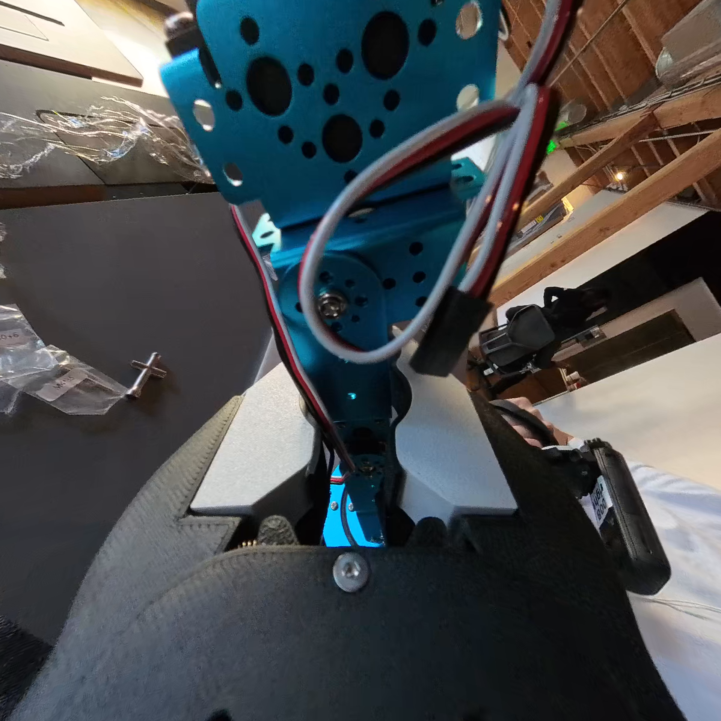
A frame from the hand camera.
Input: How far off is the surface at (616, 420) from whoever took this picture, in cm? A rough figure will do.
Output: Estimated at 259 cm.
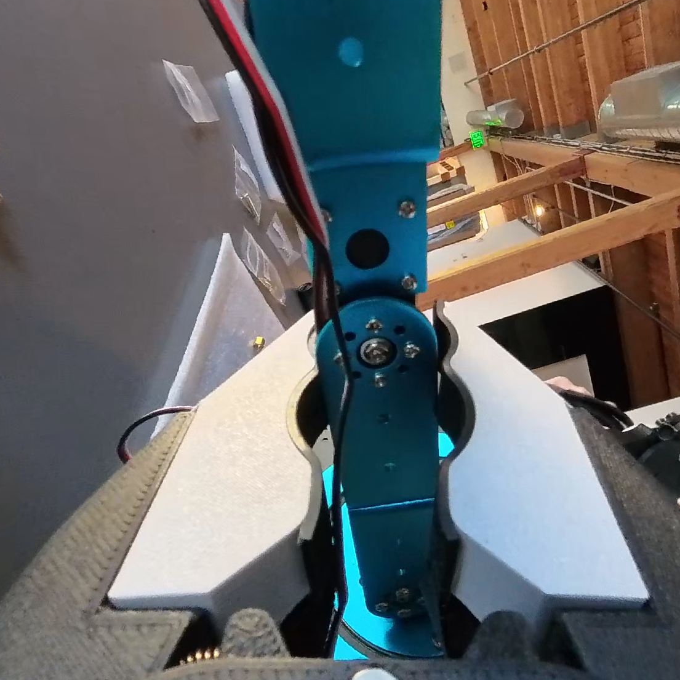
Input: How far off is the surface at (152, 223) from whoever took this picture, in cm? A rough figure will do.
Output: Estimated at 27 cm.
